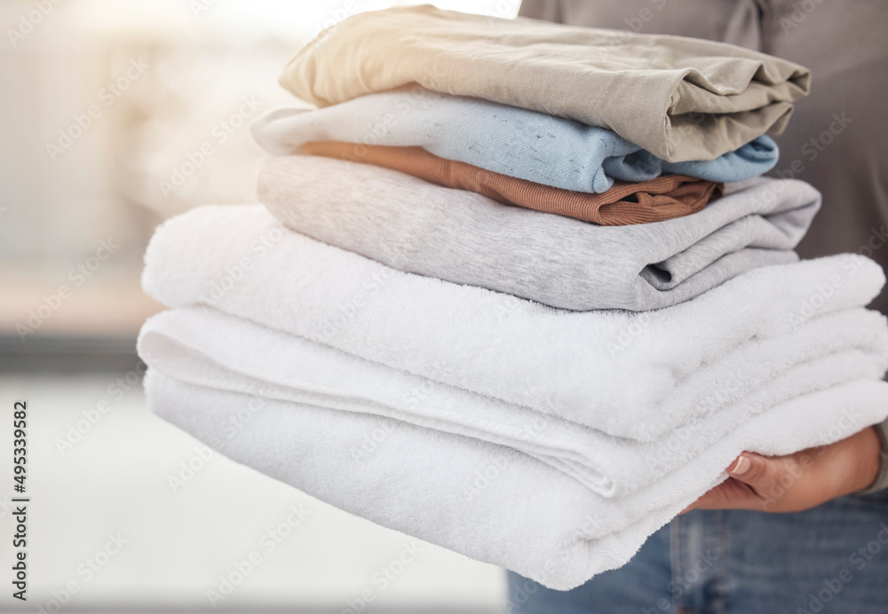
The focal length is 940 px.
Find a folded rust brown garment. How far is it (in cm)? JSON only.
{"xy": [540, 194], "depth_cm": 43.3}
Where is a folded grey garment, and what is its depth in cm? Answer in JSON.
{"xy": [538, 235], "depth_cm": 41.9}
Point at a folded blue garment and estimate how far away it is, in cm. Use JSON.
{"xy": [497, 138], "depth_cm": 43.2}
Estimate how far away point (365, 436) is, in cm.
44.2
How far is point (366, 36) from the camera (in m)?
0.48
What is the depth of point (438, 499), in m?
0.41
